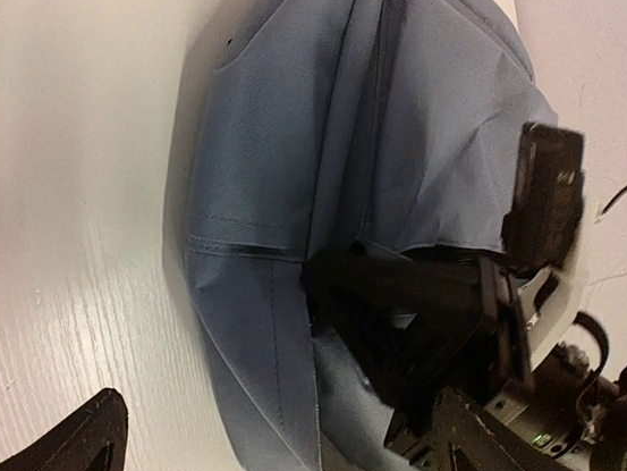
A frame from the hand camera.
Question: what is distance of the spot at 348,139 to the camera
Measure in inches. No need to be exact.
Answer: Its depth is about 7 inches.

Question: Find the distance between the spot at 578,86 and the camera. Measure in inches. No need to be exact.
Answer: Estimated at 22 inches.

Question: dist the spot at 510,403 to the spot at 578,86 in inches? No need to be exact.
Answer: My estimate is 27 inches.

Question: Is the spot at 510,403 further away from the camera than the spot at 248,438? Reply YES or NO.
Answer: NO

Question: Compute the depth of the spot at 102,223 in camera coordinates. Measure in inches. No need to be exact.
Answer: 6 inches, roughly.

